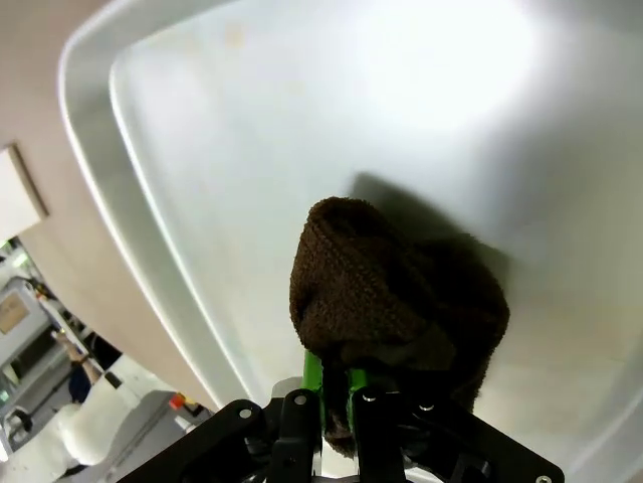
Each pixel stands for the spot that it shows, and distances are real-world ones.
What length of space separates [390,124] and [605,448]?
19.8cm

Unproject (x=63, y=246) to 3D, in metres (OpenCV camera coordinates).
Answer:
(-0.341, -0.004, 0.405)

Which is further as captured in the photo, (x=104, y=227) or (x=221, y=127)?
(x=104, y=227)

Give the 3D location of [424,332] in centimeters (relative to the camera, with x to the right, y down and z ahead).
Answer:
(3.1, 2.5, 10.4)

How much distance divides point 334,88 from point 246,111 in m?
0.039

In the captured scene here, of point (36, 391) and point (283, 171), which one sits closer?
point (283, 171)

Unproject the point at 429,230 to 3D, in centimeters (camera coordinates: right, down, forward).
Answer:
(3.7, -0.6, 12.0)

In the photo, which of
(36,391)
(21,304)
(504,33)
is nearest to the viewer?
(504,33)

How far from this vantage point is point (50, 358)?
399.3 centimetres

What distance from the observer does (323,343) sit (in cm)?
11.6

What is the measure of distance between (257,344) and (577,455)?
21.7 cm

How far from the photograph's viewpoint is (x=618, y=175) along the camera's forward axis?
7.4 cm

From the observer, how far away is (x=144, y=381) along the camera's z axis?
77.2cm

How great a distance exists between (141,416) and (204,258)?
4.048 meters

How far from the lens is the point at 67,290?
0.584m

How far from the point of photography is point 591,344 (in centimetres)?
10.8

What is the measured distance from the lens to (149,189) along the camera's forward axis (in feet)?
0.633

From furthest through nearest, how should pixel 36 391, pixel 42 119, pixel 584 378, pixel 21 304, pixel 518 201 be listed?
pixel 36 391 → pixel 21 304 → pixel 42 119 → pixel 584 378 → pixel 518 201

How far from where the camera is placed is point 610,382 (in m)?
0.111

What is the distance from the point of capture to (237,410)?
3.74 inches

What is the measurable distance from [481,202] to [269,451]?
0.095 m

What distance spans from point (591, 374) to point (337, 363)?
0.349 feet

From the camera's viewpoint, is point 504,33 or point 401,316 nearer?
point 504,33
